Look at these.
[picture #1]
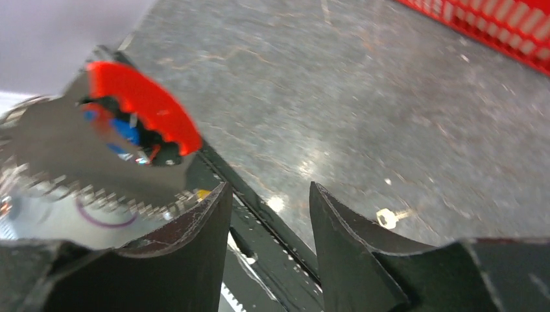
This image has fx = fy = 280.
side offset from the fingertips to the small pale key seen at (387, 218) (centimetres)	right by 16.1
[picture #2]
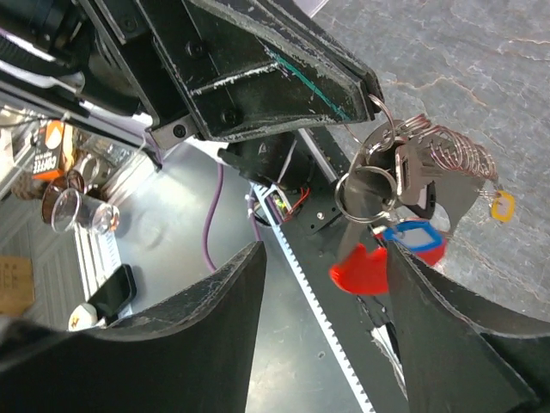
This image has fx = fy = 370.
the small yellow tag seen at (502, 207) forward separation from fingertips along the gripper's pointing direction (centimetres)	18.2
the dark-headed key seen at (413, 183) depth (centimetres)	13.2
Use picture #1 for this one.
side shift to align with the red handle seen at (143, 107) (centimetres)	left by 8.6
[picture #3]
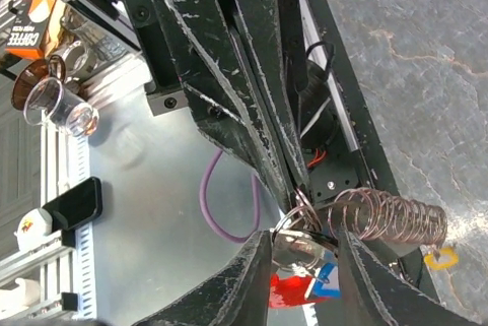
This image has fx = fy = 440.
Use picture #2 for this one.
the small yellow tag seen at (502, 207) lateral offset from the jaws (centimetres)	right by 19.8
